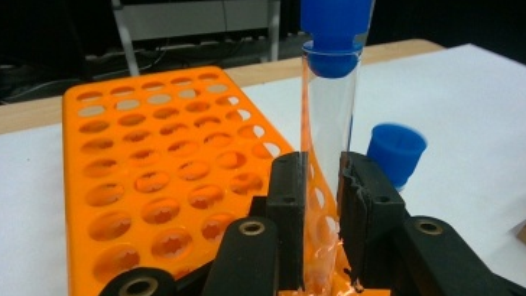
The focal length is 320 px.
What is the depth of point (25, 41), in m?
1.364
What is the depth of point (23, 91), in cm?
148.4
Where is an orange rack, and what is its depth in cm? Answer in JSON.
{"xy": [174, 145], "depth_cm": 19.4}
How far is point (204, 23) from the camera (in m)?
1.556
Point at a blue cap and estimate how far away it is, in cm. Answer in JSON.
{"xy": [396, 146], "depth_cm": 9.1}
